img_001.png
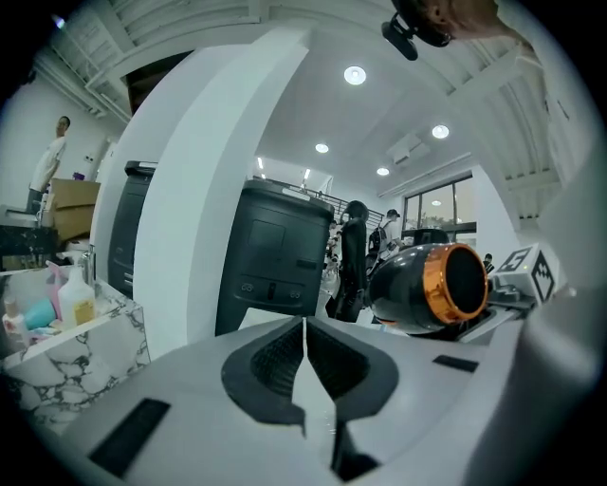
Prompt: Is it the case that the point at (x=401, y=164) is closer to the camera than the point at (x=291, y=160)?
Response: yes

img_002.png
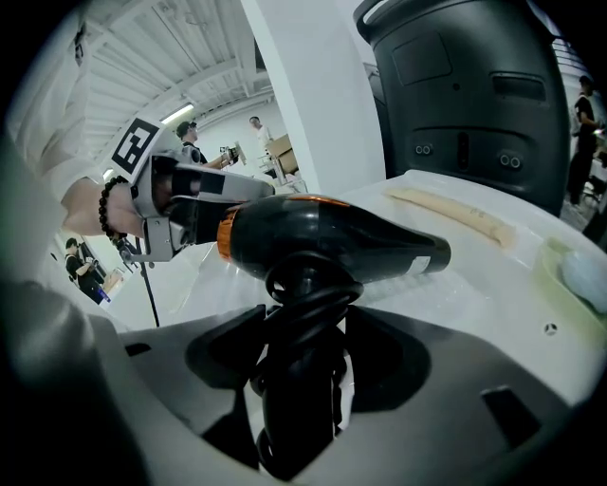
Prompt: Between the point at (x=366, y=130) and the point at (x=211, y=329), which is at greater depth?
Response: The point at (x=366, y=130) is further.

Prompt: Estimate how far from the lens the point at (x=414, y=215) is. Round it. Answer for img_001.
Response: Approximately 5.4 m.

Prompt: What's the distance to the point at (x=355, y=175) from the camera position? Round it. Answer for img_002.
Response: Approximately 0.4 m.

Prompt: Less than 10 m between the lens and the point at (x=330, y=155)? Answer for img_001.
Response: yes

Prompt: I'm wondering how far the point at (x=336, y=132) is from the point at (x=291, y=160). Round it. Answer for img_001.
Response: 2.4 m or so.

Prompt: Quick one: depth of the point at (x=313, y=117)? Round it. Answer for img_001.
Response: I'd say 3.9 m.

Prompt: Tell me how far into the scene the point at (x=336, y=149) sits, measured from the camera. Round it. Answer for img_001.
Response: The depth is 5.0 m.

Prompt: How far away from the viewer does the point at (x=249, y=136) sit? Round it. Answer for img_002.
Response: Approximately 3.0 m.

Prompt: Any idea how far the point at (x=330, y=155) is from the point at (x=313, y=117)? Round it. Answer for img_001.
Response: I'd say 1.7 m.

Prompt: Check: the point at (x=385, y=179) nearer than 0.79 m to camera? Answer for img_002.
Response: yes

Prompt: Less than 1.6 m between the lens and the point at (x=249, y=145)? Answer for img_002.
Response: no

